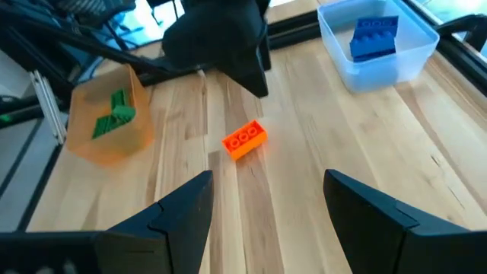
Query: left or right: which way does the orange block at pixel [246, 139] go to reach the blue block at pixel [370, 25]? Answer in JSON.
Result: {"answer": "right"}
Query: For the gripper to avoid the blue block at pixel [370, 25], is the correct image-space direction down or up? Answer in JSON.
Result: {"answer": "down"}
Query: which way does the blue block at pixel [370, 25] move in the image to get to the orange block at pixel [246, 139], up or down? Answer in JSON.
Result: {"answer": "down"}
